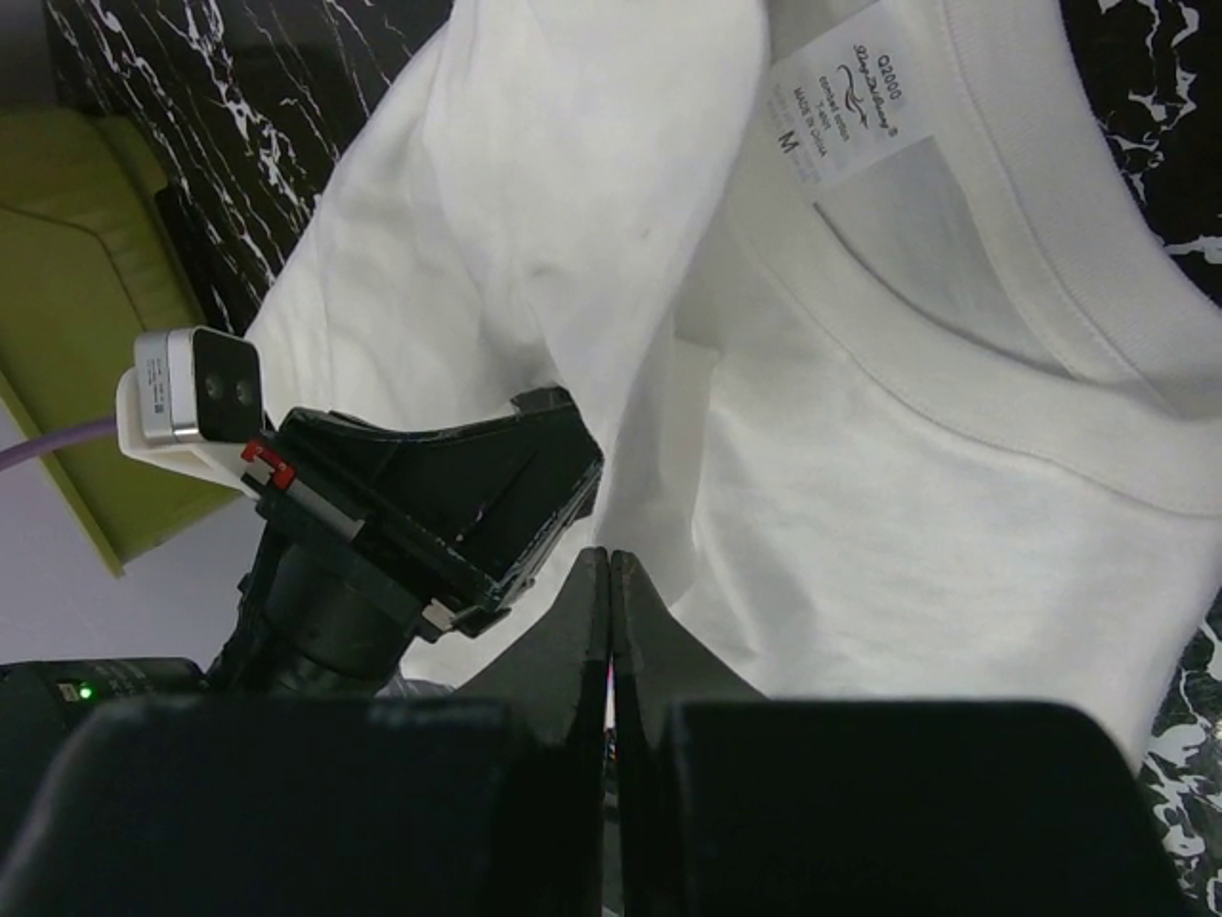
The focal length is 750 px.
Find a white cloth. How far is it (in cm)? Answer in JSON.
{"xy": [909, 434], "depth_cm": 19.8}
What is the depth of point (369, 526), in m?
0.249
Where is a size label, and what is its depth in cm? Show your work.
Pixel: (846, 94)
Opposite edges: (815, 40), (880, 159)
Size in pixels = sqrt((880 - 815)**2 + (159 - 40)**2) = 136 px
Physical size ~ 2.9 cm
Depth = focal length * physical size / size in pixels = 750 * 2.9 / 136 = 16.0 cm
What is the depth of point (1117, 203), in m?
0.143
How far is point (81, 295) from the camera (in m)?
0.543
